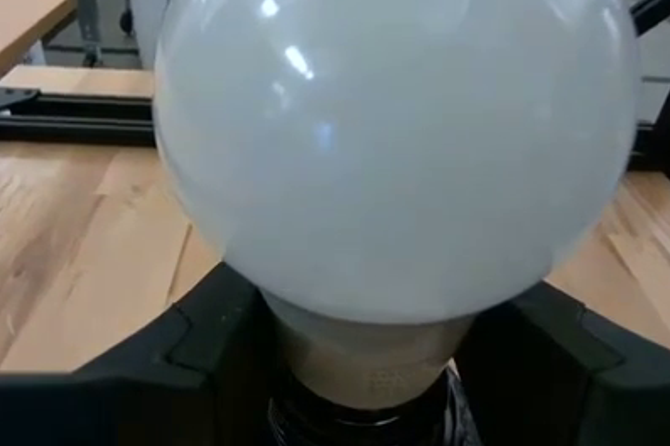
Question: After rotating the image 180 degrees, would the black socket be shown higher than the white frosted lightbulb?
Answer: yes

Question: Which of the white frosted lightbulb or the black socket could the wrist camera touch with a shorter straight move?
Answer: the white frosted lightbulb

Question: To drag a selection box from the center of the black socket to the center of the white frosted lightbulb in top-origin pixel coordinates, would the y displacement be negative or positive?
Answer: negative

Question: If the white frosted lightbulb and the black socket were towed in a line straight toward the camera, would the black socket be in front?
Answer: no

